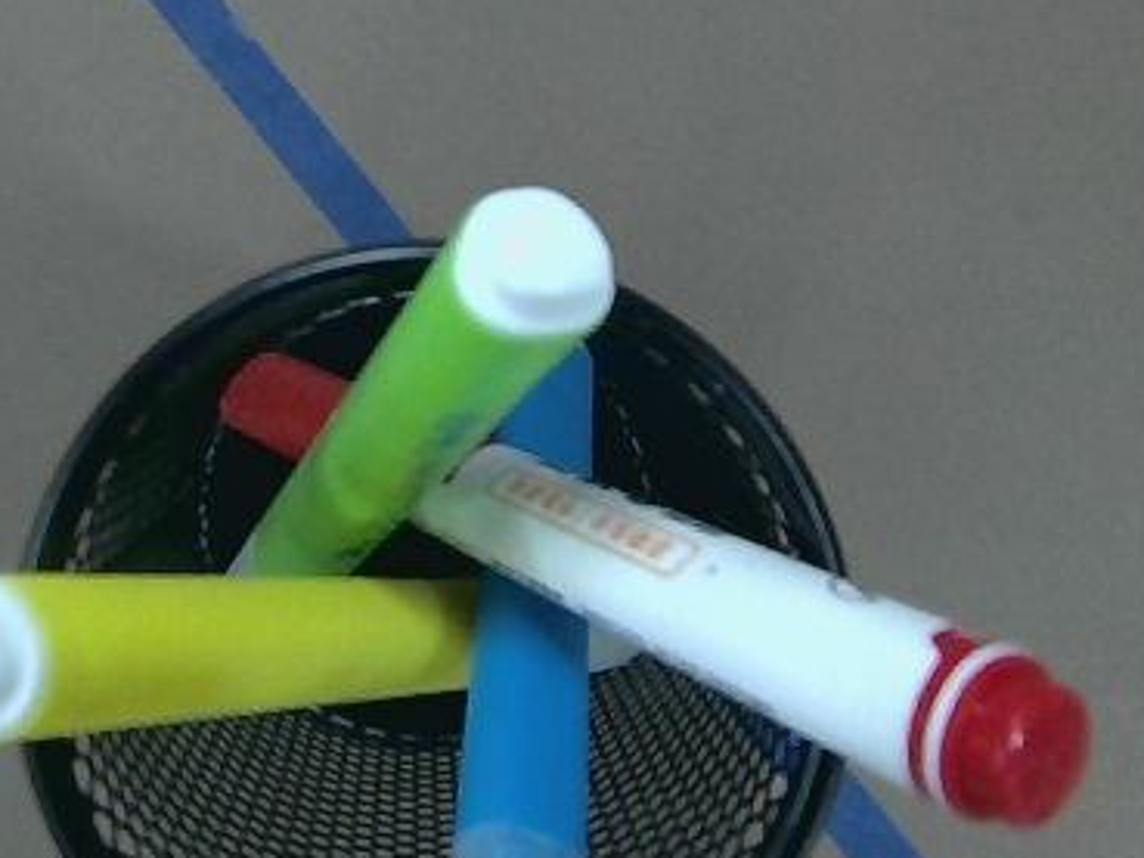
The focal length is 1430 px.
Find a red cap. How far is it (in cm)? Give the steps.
Position in the image: (1015, 748)
Opposite edges: (992, 817), (1042, 667)
Size in pixels = sqrt((1042 - 992)^2 + (817 - 667)^2) = 158 px
True size ≈ 1.3 cm
Depth = focal length * true size / size in pixels = 1430 * 1.3 / 158 = 11.8 cm
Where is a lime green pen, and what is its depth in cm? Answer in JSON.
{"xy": [519, 286], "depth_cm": 13.3}
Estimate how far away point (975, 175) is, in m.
0.25
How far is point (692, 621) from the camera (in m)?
0.14
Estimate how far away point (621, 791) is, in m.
0.20
